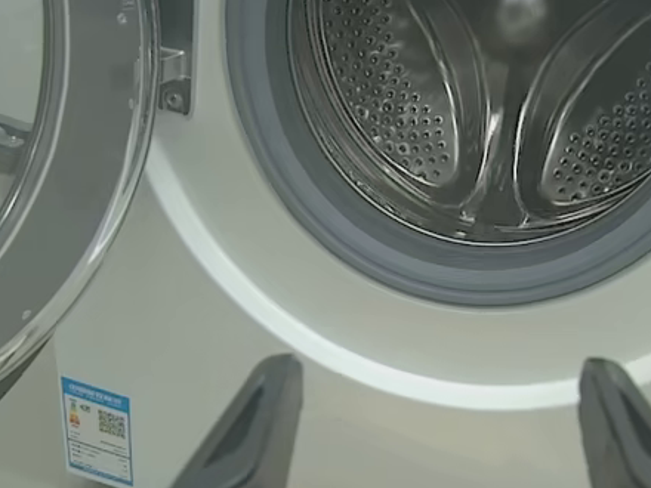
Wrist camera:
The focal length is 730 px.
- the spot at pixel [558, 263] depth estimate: 465 mm
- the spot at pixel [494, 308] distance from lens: 500 mm
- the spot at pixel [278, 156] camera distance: 500 mm
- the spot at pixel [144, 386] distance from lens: 607 mm
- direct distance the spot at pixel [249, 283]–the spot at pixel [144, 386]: 136 mm
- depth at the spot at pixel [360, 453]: 563 mm
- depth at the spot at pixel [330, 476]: 582 mm
